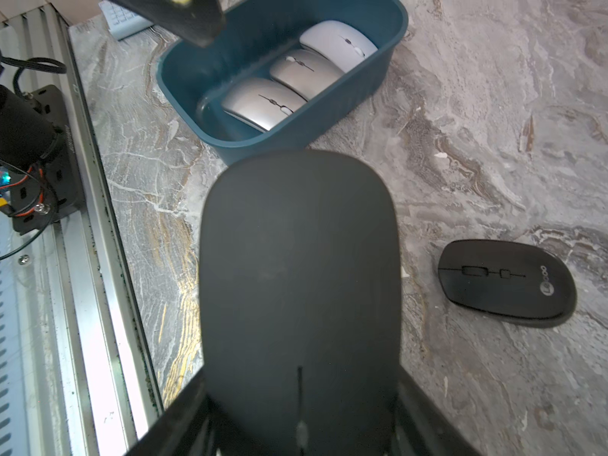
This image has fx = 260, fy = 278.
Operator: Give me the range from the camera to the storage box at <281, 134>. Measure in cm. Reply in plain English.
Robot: The storage box at <281, 134> lies at roughly 22.1 cm from the camera.
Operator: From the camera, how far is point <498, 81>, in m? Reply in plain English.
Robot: From where the picture was taken, point <498, 81> is about 0.297 m away.
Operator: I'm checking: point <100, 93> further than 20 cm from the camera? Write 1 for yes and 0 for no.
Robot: 1
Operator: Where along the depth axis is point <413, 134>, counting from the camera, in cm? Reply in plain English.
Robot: From where the picture was taken, point <413, 134> is about 28.0 cm away.
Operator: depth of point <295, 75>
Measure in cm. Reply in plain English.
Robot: In this image, the depth of point <295, 75> is roughly 29.0 cm.
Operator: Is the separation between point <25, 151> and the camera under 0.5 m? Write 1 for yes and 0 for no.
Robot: 1
